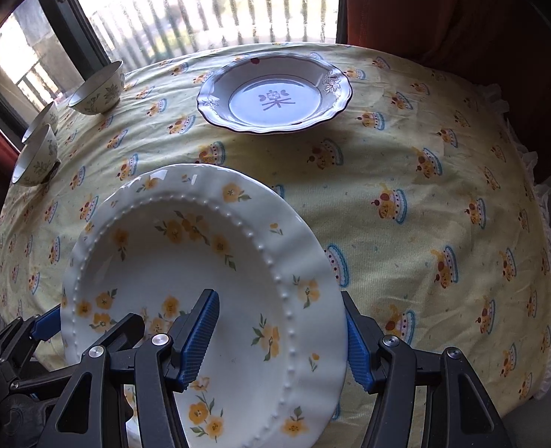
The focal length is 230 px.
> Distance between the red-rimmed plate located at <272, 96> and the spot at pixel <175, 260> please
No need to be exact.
The actual distance between the red-rimmed plate located at <272, 96> and the spot at pixel <175, 260> is close to 224 millimeters.
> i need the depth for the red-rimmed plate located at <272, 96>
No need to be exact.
Relative to the camera, the red-rimmed plate located at <272, 96> sits at a depth of 254 millimeters.
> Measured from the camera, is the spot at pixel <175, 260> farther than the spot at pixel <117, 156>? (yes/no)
No.
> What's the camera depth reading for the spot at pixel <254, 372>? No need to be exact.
The depth of the spot at pixel <254, 372> is 97 millimeters.
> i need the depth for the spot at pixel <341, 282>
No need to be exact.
Looking through the camera, the spot at pixel <341, 282> is about 173 millimeters away.
